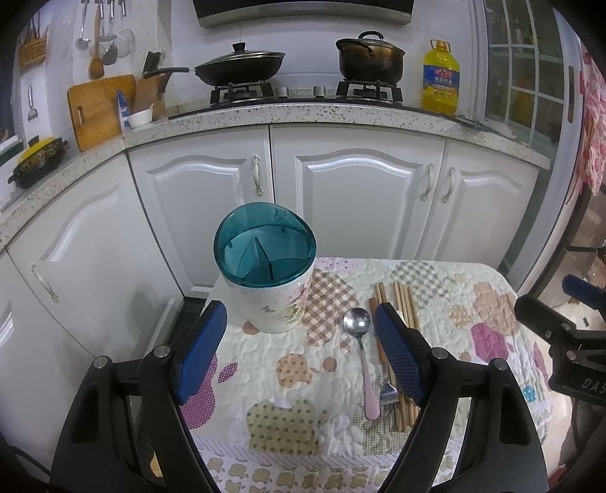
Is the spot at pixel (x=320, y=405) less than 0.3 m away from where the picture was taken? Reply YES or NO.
YES
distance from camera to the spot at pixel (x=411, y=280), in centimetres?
roughly 38.1 cm
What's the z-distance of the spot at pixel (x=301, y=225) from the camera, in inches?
roughly 11.8 in
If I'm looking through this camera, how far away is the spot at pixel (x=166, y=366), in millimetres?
roughly 67 mm
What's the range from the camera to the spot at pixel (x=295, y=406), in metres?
roughly 0.228 m
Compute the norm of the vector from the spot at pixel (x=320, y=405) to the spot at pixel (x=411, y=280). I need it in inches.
roughly 10.4 in
